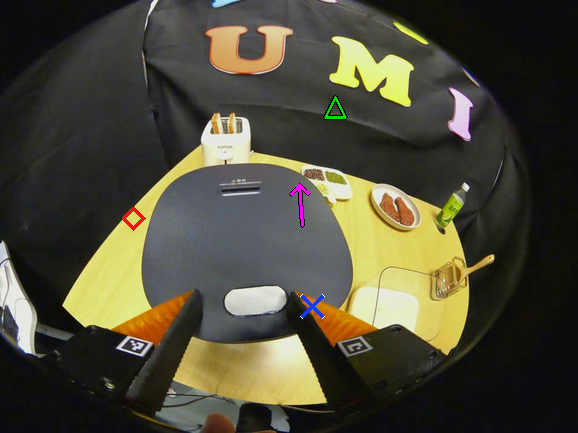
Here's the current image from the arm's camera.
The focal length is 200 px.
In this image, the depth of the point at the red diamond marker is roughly 342 millimetres.
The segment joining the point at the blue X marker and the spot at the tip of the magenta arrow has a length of 164 millimetres.
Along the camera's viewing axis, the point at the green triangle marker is 576 millimetres out.
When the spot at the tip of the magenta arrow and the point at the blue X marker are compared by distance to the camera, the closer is the point at the blue X marker.
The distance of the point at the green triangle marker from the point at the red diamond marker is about 739 millimetres.
